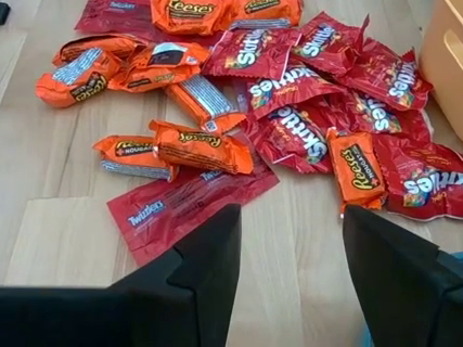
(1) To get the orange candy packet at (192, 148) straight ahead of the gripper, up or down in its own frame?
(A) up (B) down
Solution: B
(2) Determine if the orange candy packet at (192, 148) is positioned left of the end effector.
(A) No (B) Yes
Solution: B
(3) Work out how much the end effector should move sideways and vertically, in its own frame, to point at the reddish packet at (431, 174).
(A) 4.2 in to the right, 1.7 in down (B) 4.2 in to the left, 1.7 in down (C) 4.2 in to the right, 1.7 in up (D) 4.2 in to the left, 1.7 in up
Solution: A
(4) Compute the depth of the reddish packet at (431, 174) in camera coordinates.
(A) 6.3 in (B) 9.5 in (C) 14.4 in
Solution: B
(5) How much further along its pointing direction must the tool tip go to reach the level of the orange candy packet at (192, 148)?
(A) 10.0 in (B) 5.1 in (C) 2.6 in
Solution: B
